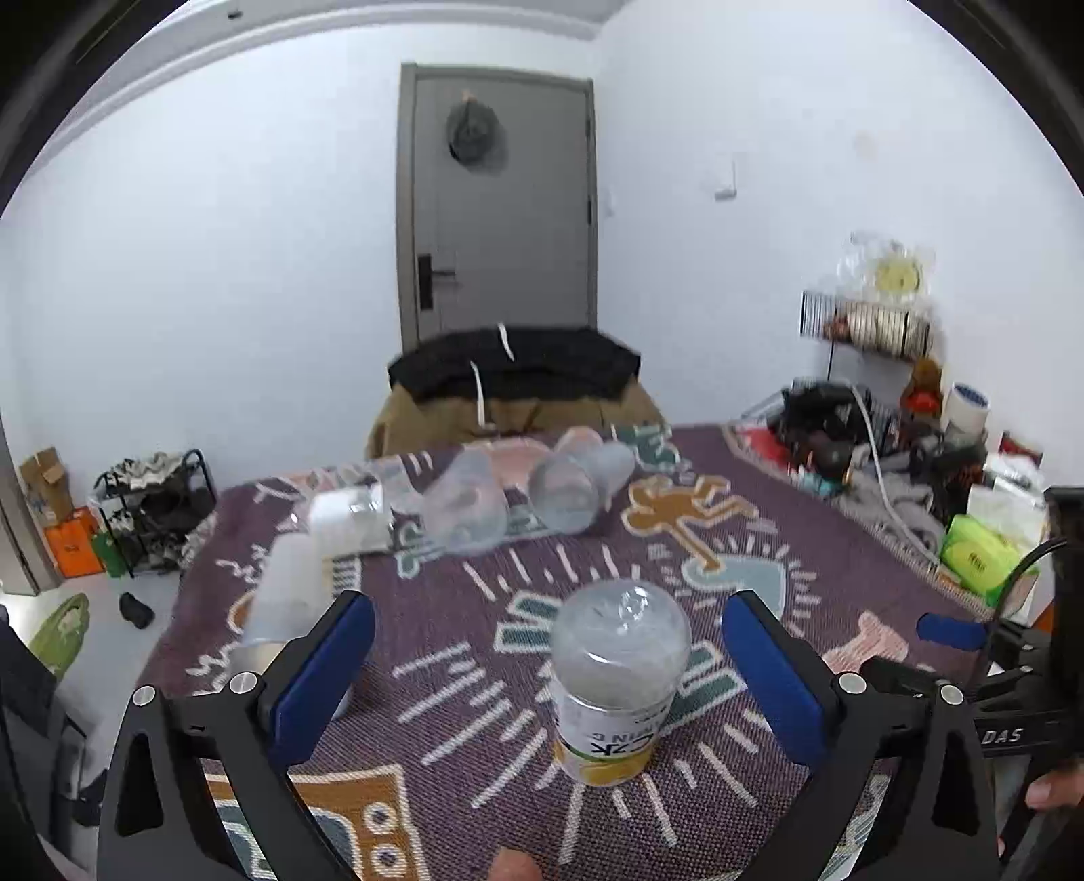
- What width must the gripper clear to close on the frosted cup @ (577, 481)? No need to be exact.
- 0.08 meters
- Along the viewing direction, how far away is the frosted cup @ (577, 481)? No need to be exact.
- 0.43 meters
